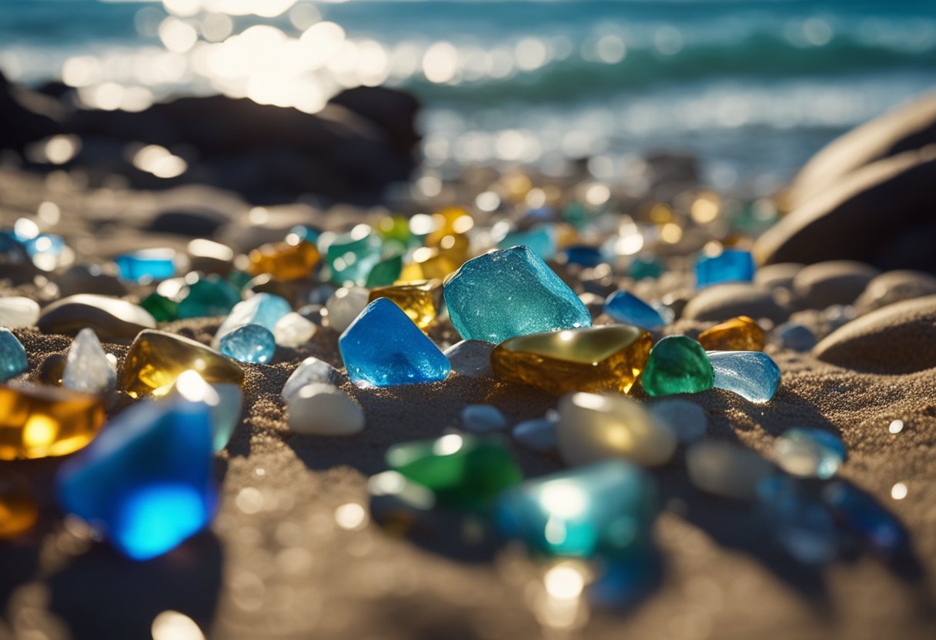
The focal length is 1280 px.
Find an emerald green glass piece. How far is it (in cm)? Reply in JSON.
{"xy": [457, 468], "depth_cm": 20.0}
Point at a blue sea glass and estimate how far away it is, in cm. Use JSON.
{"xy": [581, 509], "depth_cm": 19.1}
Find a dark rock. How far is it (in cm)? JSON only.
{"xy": [95, 316], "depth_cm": 28.7}
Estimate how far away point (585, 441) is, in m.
0.21
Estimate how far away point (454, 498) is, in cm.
20.2
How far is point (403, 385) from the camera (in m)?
0.26
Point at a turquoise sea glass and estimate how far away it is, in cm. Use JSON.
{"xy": [510, 298], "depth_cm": 27.0}
